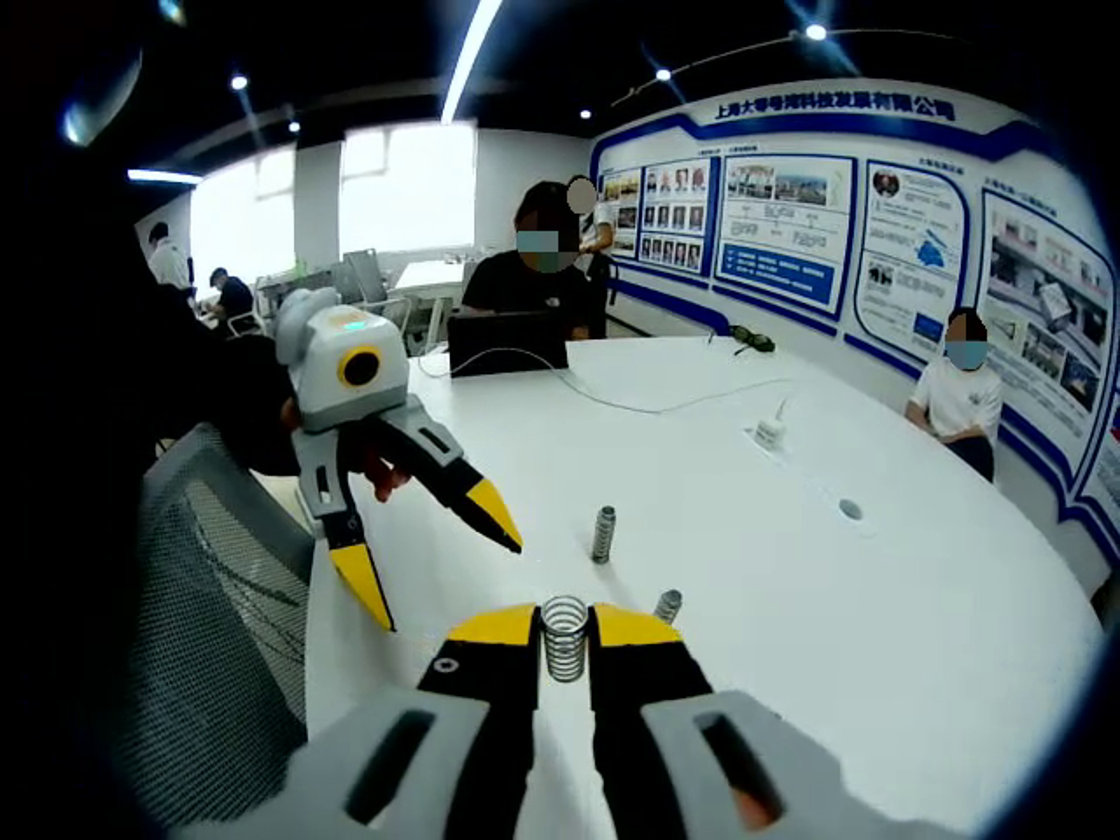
Of the two, the spring @ (x=562, y=613) and the laptop, the one nearest the camera is the spring.
Measured point to point, the spring @ (x=562, y=613) and the laptop @ (x=476, y=333) are 582 mm apart.
At full length, the laptop measures close to 215 mm.
